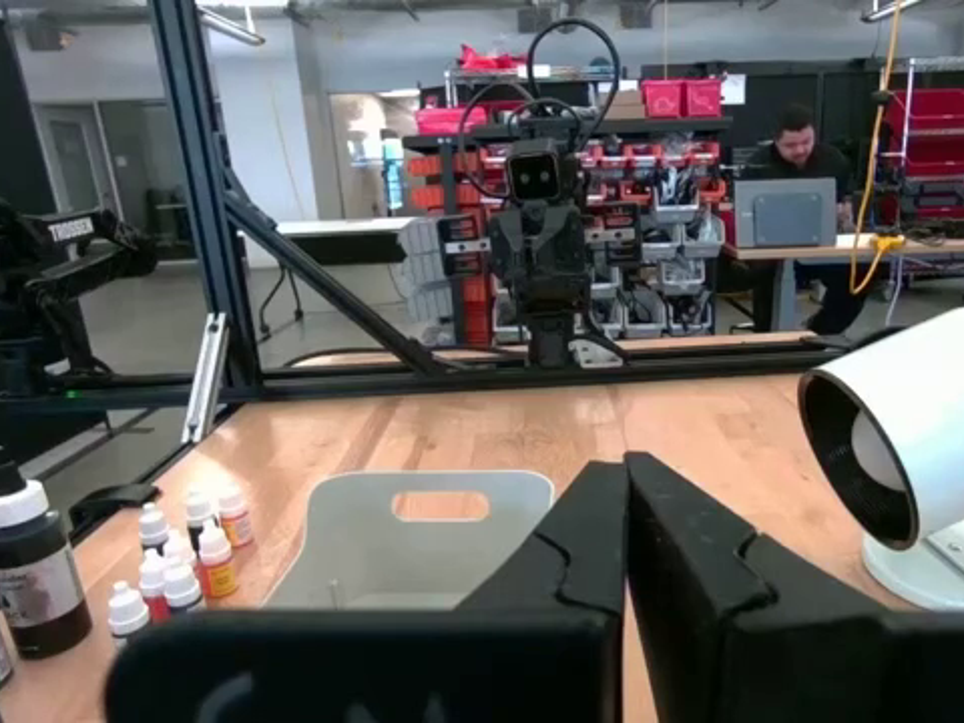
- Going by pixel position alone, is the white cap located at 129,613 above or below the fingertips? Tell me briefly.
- In the image, the white cap located at 129,613 is below the fingertips.
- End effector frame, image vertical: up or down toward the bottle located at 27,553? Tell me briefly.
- That's a move down.
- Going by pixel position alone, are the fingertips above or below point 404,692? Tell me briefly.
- In the photo, the fingertips are above point 404,692.
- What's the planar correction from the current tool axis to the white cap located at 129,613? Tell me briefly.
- About 0.238 m left and 0.186 m down.
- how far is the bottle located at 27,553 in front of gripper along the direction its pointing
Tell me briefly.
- Roughly 0.191 m.
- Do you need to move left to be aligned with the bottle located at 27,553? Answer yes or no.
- Yes.
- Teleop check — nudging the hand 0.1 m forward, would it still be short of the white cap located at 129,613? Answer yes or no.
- Yes.
